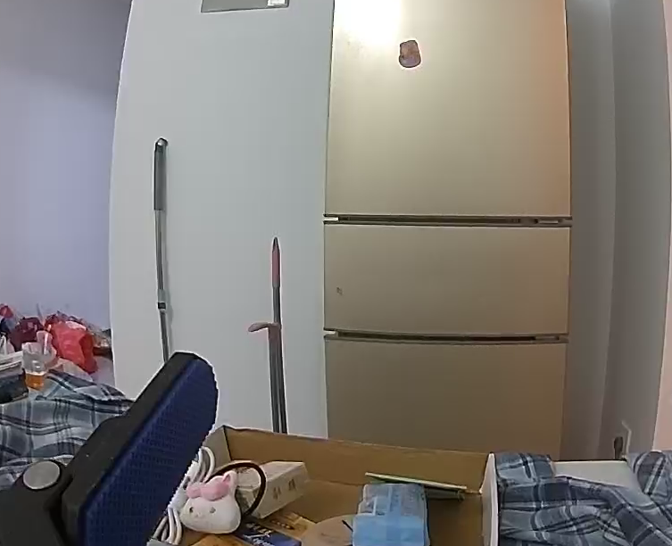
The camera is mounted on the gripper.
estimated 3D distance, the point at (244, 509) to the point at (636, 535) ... 25.5 centimeters.
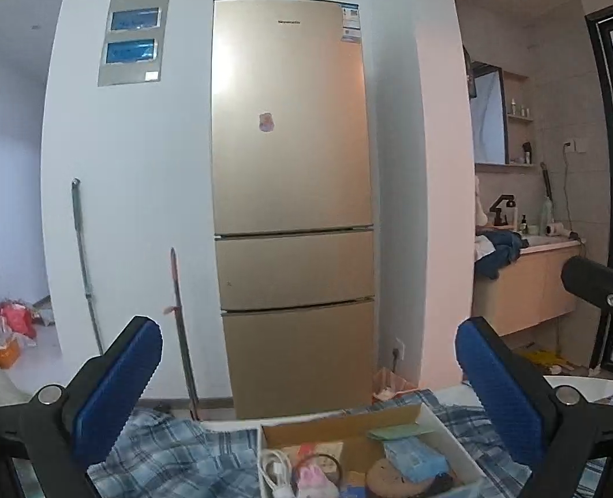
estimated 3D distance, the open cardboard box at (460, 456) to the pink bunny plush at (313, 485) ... 18.5 centimeters.
